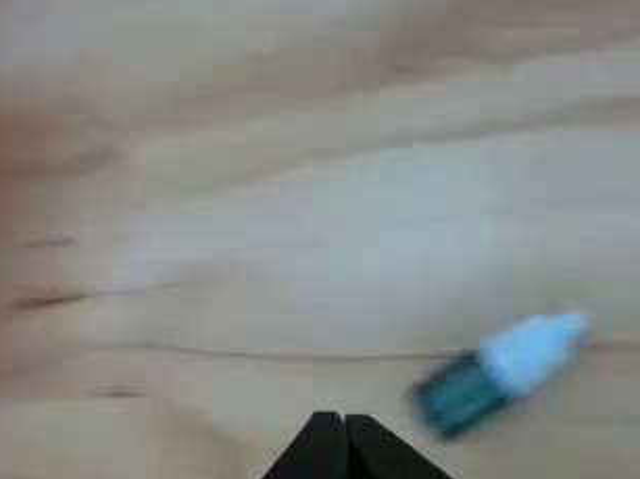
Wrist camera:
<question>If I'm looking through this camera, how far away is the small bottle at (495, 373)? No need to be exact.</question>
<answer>Approximately 7in.</answer>
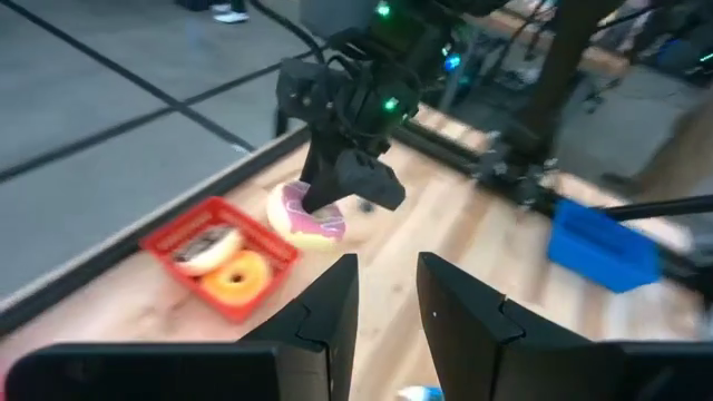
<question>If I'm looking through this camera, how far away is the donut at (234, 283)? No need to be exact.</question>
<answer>Approximately 17in.</answer>
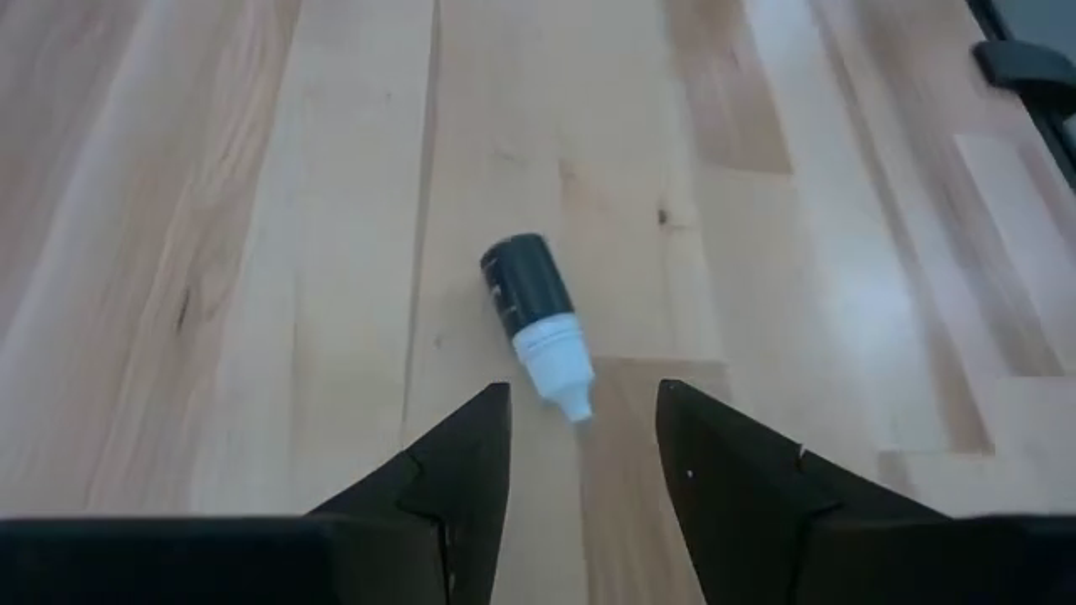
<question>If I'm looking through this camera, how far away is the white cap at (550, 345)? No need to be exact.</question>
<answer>Approximately 5in.</answer>
